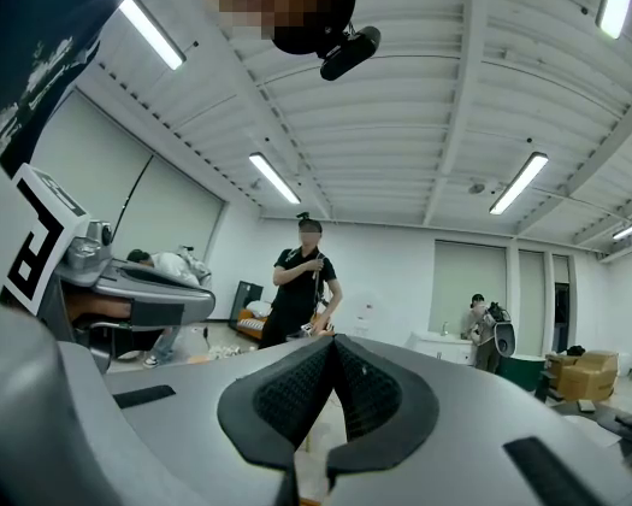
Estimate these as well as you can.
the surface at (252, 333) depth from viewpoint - 3.1 m.
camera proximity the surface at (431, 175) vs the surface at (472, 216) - The surface at (431, 175).
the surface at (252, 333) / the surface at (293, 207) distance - 2.7 m.
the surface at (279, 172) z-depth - 2.9 m.
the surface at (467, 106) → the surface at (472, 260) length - 2.7 m.
